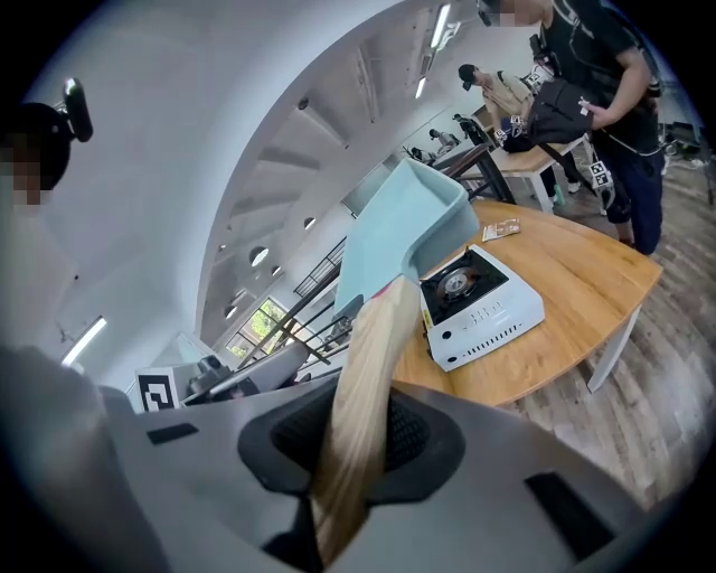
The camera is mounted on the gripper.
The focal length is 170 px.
What's the depth to the surface at (487, 202), in centimetres? Number only.
74.7
which one is more distant the pan located at (397, 229) or the stove located at (480, 301)
stove
Between the surface at (264, 177) and the surface at (367, 235), what's closest to the camera?
surface at (367, 235)
What's the range from the camera to the surface at (212, 235), in centimetres? Number only.
133.4
Figure out whether the surface at (431, 343) or the surface at (243, 301) is nearer the camera.
surface at (431, 343)
Depth to the surface at (302, 272), please. (Unit: centimetres) Number only.
667.7
